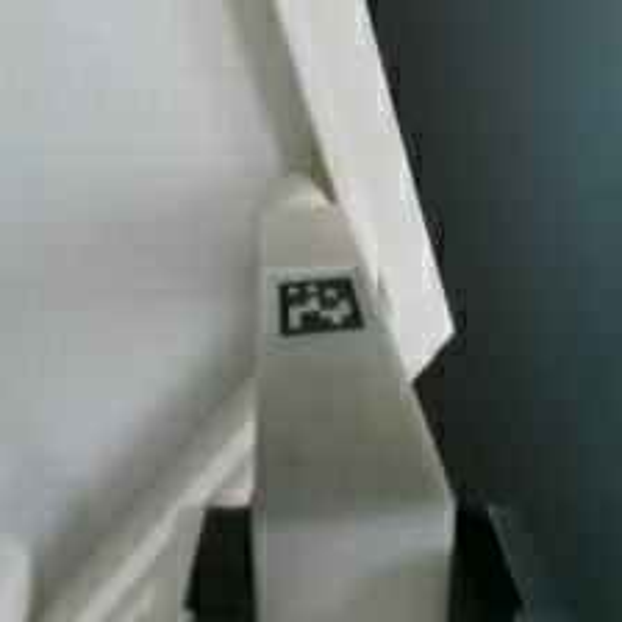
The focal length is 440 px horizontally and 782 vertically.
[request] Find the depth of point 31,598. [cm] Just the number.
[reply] 20
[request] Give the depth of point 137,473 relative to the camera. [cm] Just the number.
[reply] 20
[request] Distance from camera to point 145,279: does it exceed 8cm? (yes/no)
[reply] yes
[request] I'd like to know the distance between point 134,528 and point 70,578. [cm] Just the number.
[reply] 4
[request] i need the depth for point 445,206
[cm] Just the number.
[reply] 20
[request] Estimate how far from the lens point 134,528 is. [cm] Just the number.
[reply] 19
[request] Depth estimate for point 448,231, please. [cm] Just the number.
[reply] 21
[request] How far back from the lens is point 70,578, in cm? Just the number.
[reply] 20
